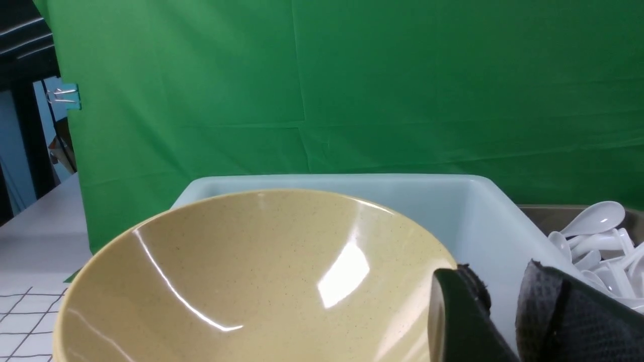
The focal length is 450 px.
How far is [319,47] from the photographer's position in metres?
0.596

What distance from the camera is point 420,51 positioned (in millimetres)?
603

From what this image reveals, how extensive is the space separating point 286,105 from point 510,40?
0.310m

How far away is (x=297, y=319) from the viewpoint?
0.328m

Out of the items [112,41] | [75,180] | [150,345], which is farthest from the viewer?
[75,180]

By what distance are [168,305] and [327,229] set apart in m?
0.126

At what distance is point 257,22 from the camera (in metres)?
0.584

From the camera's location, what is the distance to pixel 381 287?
0.321 m

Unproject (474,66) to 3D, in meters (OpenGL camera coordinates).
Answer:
(0.202, 0.162, -0.611)

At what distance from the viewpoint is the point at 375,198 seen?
616 mm

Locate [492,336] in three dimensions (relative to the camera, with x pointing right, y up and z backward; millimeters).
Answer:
(30, -27, -82)

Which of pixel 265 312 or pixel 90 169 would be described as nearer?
pixel 265 312

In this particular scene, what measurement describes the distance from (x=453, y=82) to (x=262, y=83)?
0.258m

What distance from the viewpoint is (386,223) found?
0.335 m

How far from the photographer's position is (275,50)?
596 millimetres

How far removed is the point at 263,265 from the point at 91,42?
42.5 cm

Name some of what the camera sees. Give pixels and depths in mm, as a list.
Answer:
- bowl (252,281): 340 mm
- green backdrop (322,85): 612 mm

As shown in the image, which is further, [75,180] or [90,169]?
[75,180]
